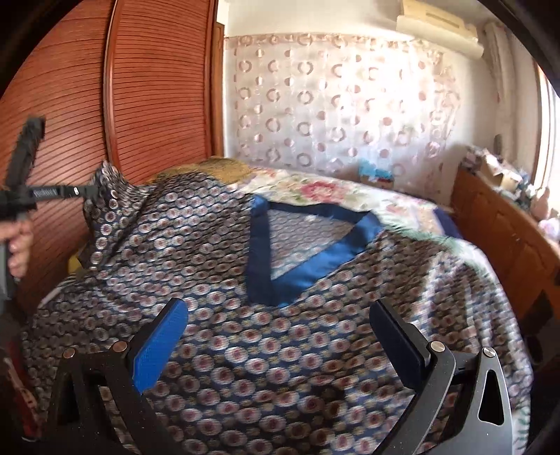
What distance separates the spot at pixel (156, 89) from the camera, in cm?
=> approx. 71.1 cm
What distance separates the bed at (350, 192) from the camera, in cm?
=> approx. 111.1 cm
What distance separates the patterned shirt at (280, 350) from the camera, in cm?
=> approx. 16.4 cm
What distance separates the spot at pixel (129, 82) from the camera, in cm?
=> approx. 56.6 cm
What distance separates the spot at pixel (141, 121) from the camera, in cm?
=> approx. 71.3 cm
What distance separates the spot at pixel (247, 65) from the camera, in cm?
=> approx. 158.0 cm
